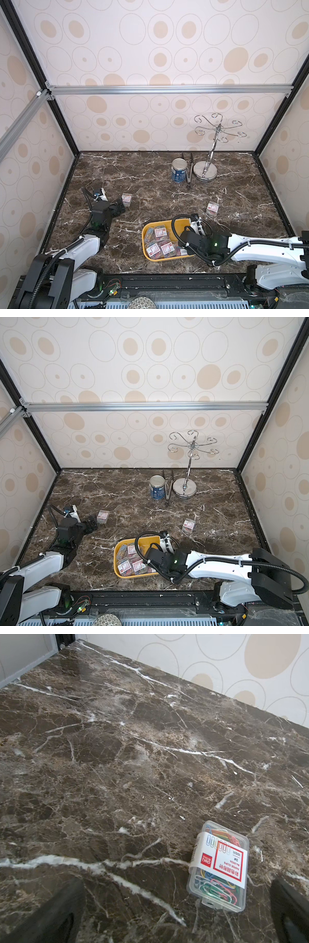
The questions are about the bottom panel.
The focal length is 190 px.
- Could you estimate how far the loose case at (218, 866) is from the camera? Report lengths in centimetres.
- Around 17.0 centimetres.
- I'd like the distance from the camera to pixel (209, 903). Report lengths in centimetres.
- Around 17.1 centimetres.
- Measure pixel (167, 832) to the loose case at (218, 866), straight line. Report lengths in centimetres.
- Around 6.4 centimetres.
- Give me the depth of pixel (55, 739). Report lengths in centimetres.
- Around 25.4 centimetres.
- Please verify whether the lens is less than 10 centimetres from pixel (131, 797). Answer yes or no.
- No.
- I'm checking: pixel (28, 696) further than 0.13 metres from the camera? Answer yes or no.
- Yes.
